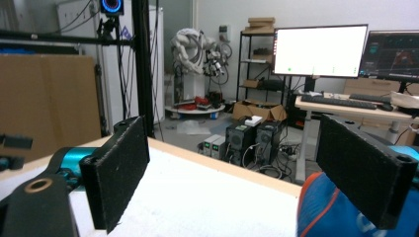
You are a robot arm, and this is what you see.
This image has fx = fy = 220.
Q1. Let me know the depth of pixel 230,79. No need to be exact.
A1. 12 ft

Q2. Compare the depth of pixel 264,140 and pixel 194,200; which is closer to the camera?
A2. pixel 194,200

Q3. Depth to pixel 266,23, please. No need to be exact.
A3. 10 ft

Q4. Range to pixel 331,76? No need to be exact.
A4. 5 ft

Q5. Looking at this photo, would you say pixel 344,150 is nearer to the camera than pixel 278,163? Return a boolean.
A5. true

